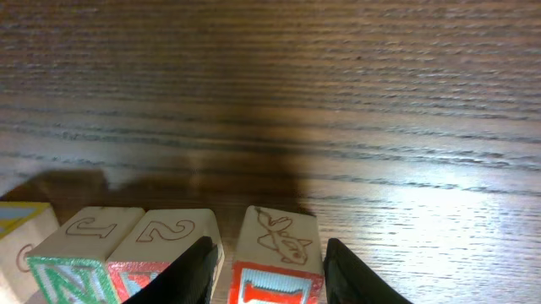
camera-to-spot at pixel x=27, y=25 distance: 10 cm.
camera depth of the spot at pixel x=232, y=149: 11 cm.
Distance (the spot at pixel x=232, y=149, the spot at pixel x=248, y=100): 2 cm.
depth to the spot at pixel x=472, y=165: 10 cm.
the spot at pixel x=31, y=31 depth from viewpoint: 10 cm.
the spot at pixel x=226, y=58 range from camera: 9 cm.
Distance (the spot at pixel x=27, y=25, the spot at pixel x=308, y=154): 11 cm.
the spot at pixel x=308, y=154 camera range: 10 cm.
